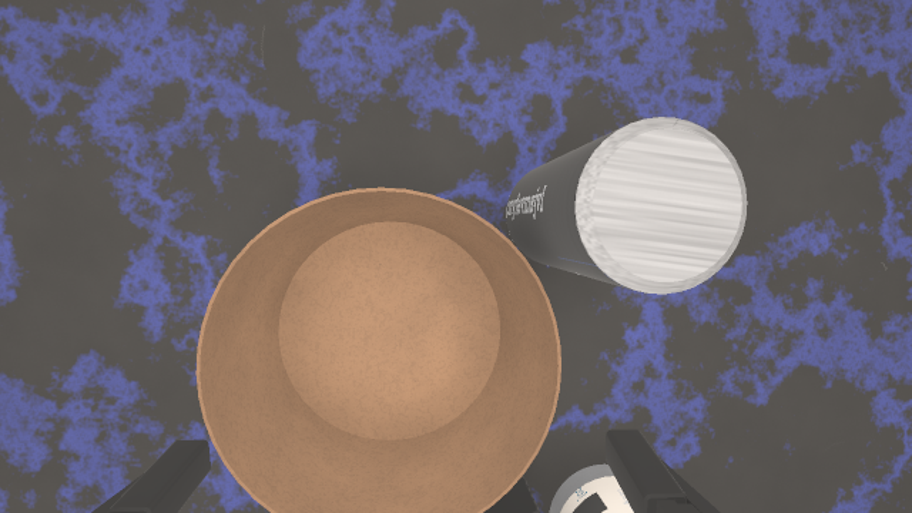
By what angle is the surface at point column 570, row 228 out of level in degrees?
90
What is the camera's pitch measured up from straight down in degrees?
5
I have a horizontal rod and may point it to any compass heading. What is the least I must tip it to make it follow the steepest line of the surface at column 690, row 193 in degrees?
0
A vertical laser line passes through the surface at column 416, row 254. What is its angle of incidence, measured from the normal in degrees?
0
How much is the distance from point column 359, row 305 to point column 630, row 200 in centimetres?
16.7
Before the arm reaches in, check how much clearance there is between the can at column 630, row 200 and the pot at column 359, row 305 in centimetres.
1.0
